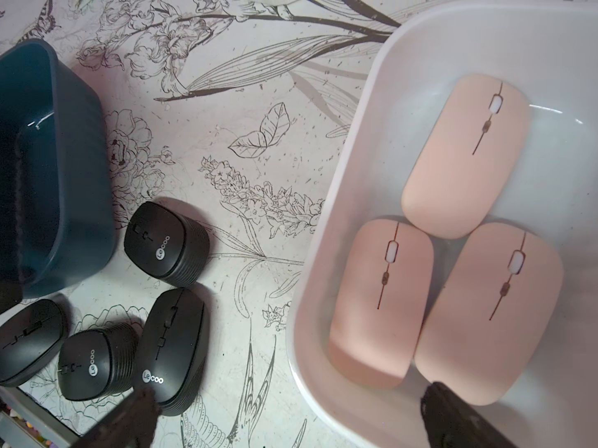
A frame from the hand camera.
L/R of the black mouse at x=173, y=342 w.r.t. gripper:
left
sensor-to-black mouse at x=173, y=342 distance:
227 mm
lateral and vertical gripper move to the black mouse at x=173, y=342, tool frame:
left 96 mm; down 81 mm
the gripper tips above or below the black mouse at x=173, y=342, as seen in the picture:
below
